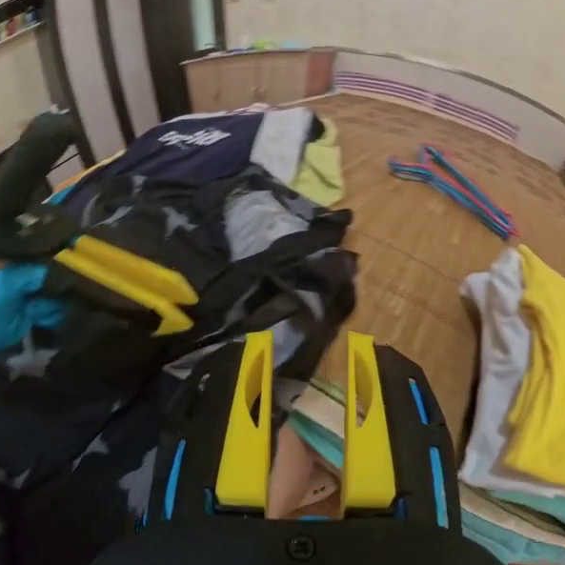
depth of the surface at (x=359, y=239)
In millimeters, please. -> About 424 millimeters.
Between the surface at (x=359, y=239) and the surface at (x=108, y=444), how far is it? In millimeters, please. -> I'd say 435 millimeters.
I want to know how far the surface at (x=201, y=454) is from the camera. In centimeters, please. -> That's 6.0 centimeters.
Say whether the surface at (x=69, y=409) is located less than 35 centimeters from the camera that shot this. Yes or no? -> yes
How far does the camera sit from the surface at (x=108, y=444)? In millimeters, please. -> The depth is 198 millimeters.
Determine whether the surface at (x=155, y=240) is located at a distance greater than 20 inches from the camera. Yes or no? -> no
